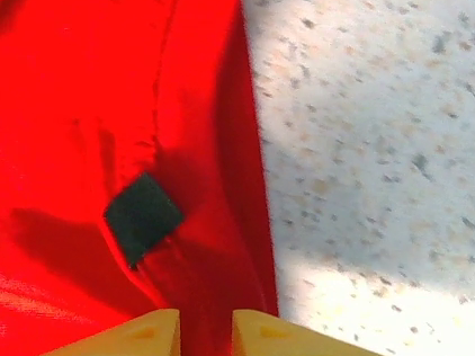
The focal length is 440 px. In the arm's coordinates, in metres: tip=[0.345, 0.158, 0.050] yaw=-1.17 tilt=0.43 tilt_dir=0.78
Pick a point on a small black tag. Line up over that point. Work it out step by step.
Small black tag: pixel (143, 217)
Going straight down, the gripper lands at: (224, 285)
Gap right in the picture: about -0.023 m
Gap up in the picture: about 0.018 m
Picture right, in the arm's axes = (cos(yaw), sin(yaw)) = (cos(-1.17), sin(-1.17)) = (0.390, -0.921)
Picture up, in the arm's axes = (-sin(yaw), cos(yaw)) = (0.921, 0.390)
Move = gap right * picture right + gap up * picture up = -0.023 * (0.390, -0.921) + 0.018 * (0.921, 0.390) = (0.008, 0.028) m
New position = tip + move = (0.345, 0.158) + (0.008, 0.028) = (0.353, 0.186) m
Length of the move = sqrt(0.008^2 + 0.028^2) = 0.029 m
Lined up before moving (within 0.02 m)? 0.029 >= 0.02, so no
